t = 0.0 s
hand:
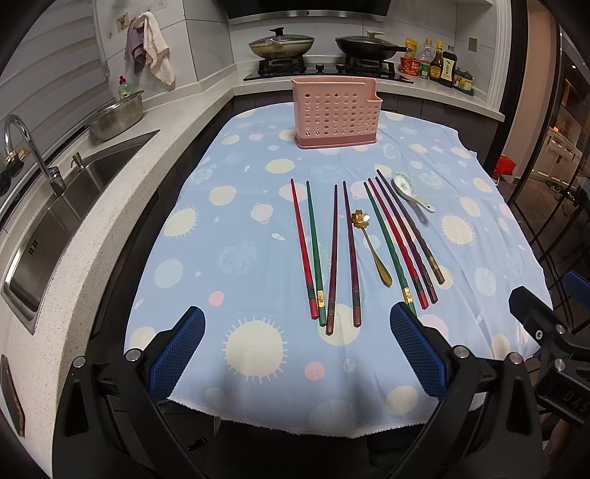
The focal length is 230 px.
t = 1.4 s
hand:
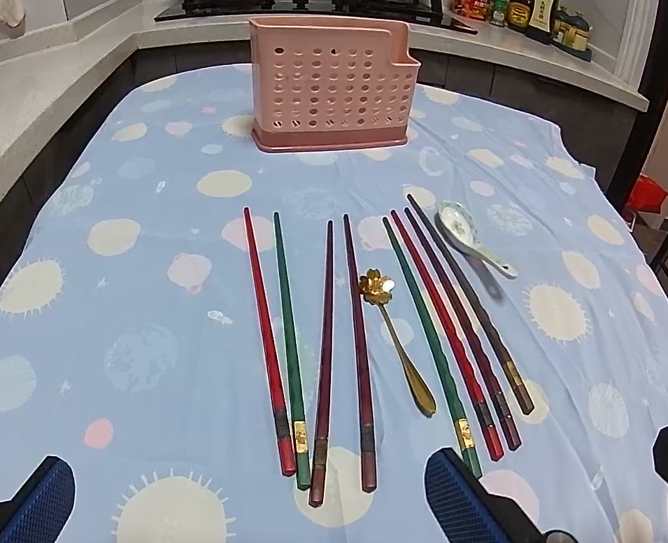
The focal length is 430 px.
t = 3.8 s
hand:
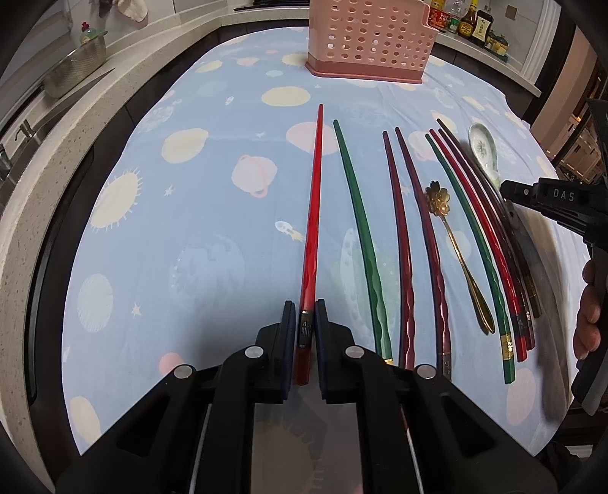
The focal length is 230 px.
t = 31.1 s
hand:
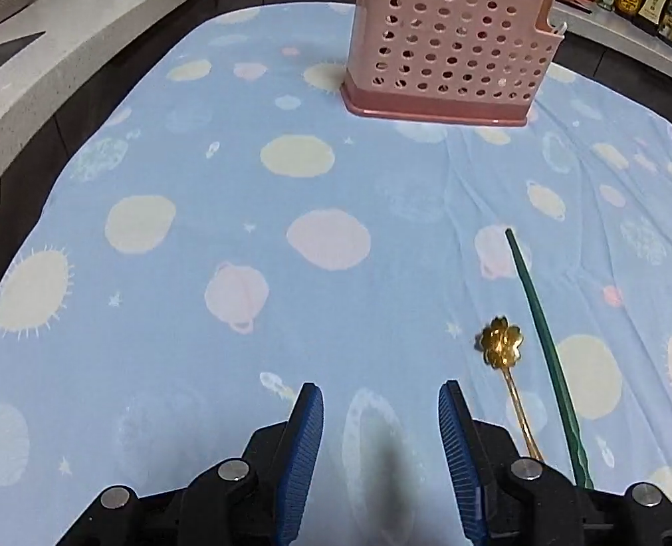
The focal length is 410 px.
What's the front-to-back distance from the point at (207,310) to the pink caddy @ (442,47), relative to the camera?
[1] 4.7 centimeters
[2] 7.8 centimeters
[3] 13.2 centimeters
2

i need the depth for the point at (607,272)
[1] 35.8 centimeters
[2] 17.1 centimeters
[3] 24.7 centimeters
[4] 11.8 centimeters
3

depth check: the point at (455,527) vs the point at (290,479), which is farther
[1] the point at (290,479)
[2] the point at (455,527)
2

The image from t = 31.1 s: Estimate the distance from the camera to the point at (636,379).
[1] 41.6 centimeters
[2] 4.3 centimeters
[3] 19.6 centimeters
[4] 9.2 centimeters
3

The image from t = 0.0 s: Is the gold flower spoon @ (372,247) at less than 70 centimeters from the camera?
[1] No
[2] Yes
2

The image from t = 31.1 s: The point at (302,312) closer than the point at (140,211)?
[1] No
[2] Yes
2

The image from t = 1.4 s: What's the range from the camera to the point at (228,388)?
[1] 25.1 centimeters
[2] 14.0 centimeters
1

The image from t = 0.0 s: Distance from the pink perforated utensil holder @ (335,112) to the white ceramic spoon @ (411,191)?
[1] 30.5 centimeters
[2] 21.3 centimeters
2

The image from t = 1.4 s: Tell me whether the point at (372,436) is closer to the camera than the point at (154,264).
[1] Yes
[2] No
1

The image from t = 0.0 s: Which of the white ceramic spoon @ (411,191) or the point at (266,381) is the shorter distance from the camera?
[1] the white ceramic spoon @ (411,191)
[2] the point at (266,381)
2

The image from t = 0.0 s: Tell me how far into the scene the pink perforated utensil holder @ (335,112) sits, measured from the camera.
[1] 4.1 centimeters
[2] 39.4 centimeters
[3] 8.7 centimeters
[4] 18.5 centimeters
2

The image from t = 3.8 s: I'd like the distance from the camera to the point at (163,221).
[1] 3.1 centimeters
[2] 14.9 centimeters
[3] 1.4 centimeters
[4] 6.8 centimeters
2

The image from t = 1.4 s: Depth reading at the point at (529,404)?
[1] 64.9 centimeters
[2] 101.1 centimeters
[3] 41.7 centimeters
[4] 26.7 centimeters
4

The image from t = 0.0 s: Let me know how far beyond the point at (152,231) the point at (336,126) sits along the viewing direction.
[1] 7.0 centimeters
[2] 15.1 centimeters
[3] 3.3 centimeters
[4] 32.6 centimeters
1

